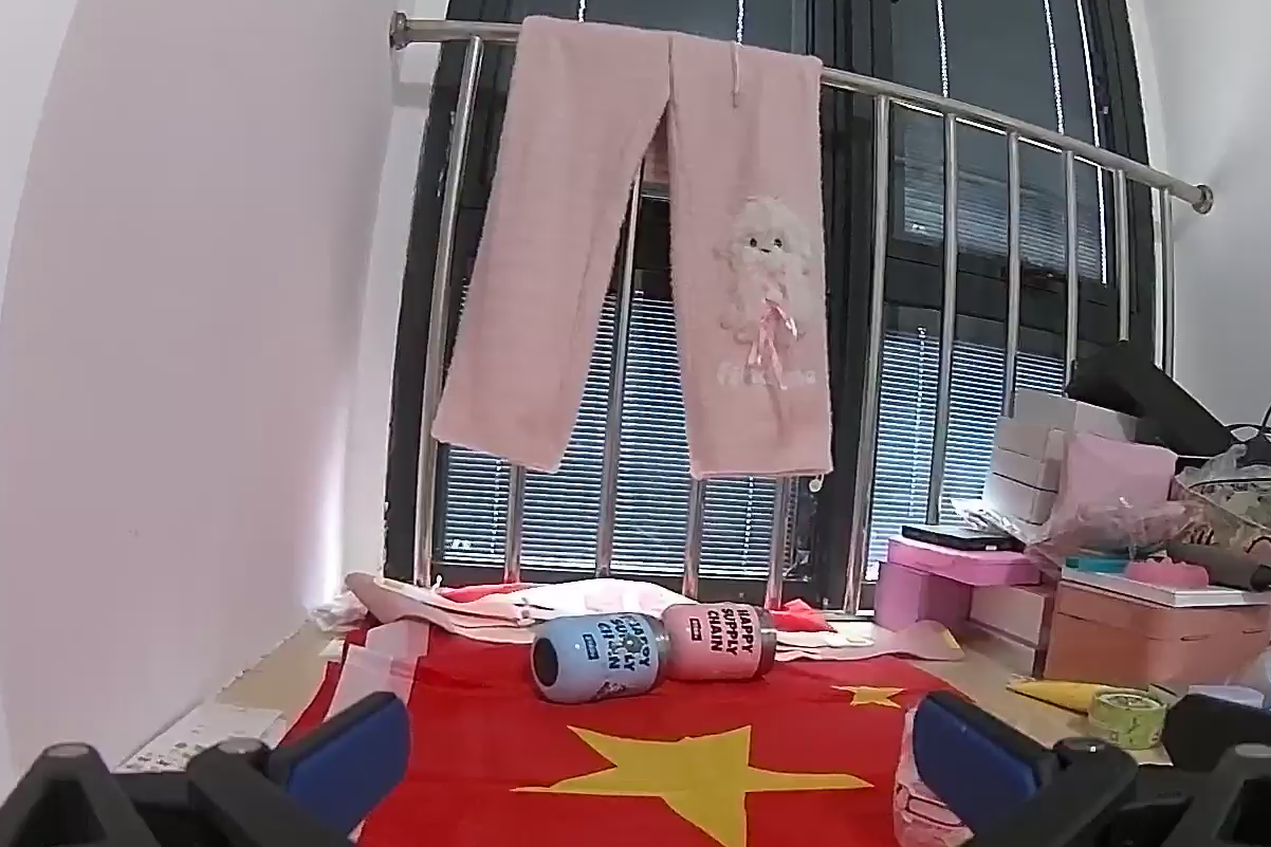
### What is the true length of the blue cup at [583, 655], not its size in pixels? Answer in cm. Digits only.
12.8

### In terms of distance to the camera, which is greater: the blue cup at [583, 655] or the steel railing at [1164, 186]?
steel railing

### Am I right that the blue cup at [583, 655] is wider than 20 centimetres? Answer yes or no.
no

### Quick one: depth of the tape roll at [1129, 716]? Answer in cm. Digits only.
62.6

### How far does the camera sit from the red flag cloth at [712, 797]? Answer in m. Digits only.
0.522

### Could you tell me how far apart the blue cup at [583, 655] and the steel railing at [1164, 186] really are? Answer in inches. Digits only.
58.0

